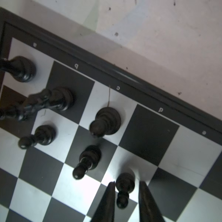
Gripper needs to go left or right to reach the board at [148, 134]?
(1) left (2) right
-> (2)
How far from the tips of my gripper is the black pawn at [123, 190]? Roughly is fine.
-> 4 mm
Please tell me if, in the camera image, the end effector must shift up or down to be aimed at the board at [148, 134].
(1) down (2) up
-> (2)
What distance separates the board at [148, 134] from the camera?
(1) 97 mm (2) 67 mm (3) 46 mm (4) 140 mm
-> (1)
